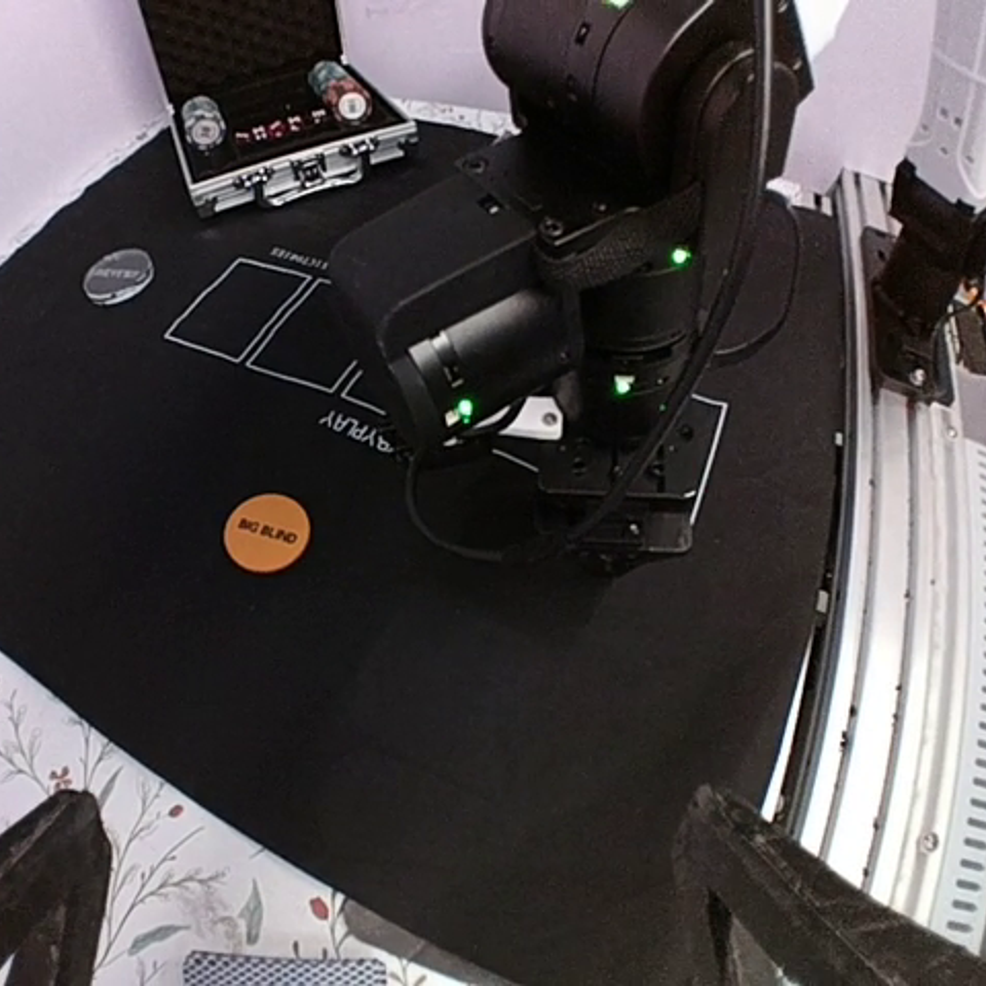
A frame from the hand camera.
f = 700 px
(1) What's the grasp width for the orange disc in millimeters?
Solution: 49 millimeters
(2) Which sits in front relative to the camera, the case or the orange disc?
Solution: the orange disc
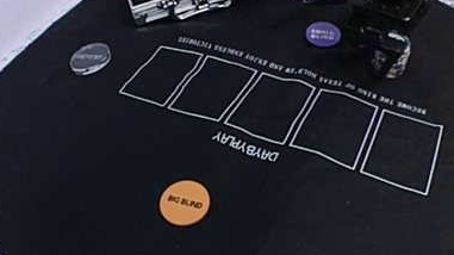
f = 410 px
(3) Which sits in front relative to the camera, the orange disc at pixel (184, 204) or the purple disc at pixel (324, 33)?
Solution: the orange disc
